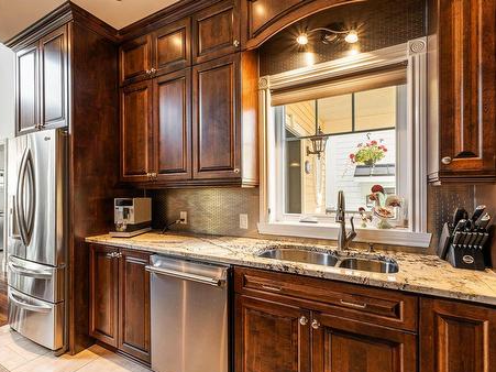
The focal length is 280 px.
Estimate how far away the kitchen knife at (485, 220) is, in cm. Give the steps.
Opposite edges: (486, 212), (482, 229)
Actual size across the line of sight ≈ 8.4 cm
Size in pixels = √((486 - 482)² + (229 - 212)²) = 17 px
Distance = focal length · actual size / size in pixels = 280 · 8.4 / 17 = 138.4 cm
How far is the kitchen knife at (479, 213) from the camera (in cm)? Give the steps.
Opposite edges: (484, 204), (474, 225)
Actual size across the line of sight ≈ 10.8 cm
Size in pixels = √((484 - 474)² + (225 - 204)²) = 23 px
Distance = focal length · actual size / size in pixels = 280 · 10.8 / 23 = 131.5 cm
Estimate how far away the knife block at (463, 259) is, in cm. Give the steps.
Opposite edges: (446, 256), (484, 259)
Actual size across the line of sight ≈ 18.2 cm
Size in pixels = √((484 - 446)² + (259 - 256)²) = 38 px
Distance = focal length · actual size / size in pixels = 280 · 18.2 / 38 = 134.1 cm
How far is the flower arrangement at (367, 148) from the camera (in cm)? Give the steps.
Opposite edges: (380, 139), (356, 164)
Actual size across the line of sight ≈ 24.5 cm
Size in pixels = √((380 - 356)² + (164 - 139)²) = 35 px
Distance = focal length · actual size / size in pixels = 280 · 24.5 / 35 = 196.0 cm
